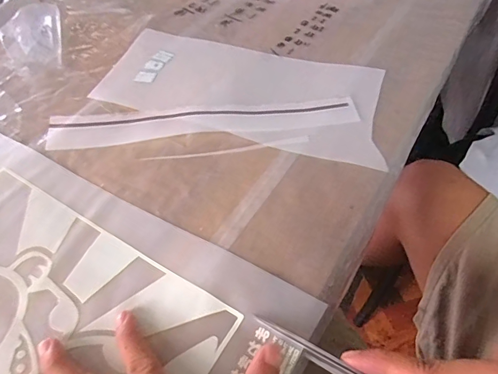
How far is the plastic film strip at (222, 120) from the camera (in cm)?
38.0
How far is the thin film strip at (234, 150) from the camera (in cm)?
35.6
